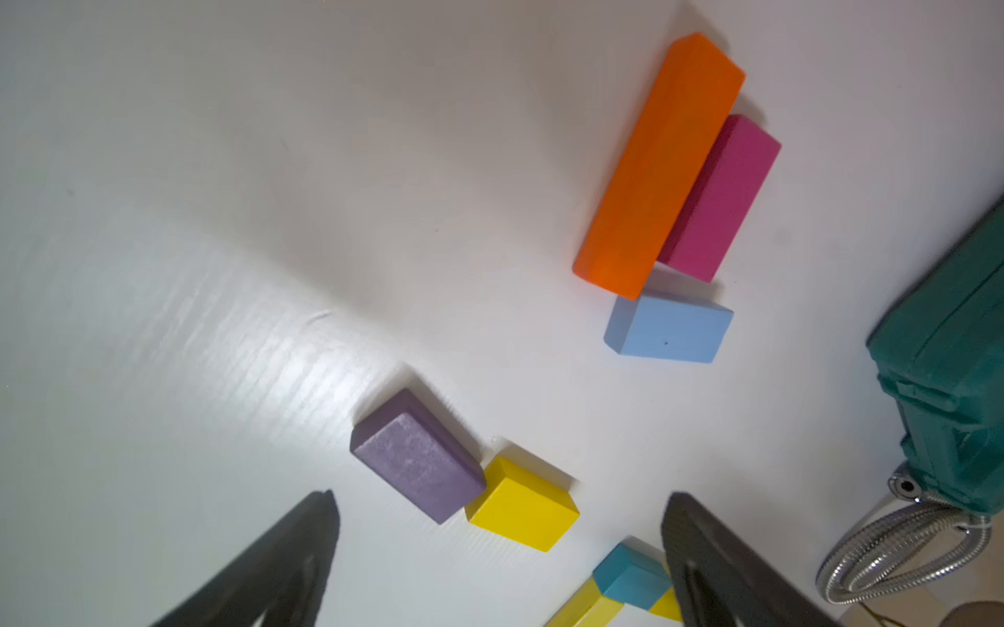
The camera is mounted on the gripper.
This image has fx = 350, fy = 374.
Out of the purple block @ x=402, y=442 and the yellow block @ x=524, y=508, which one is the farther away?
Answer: The yellow block
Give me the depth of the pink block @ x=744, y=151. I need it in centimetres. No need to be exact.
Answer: 14 centimetres
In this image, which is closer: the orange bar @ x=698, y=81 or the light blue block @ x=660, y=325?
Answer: The orange bar
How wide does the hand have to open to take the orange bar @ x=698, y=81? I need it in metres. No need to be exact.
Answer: 0.03 metres
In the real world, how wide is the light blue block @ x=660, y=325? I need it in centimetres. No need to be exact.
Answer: 3 centimetres
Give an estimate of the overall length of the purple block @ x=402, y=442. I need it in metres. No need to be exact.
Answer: 0.06 metres
